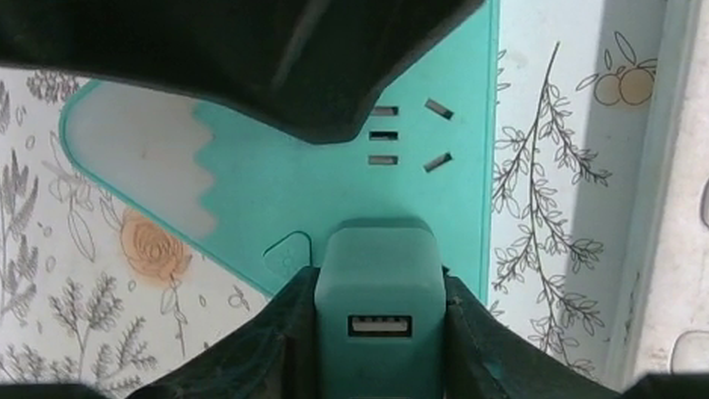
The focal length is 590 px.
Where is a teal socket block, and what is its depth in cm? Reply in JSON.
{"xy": [380, 290], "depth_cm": 11.6}
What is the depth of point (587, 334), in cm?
18.8
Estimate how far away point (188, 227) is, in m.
0.162
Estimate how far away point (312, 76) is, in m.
0.119
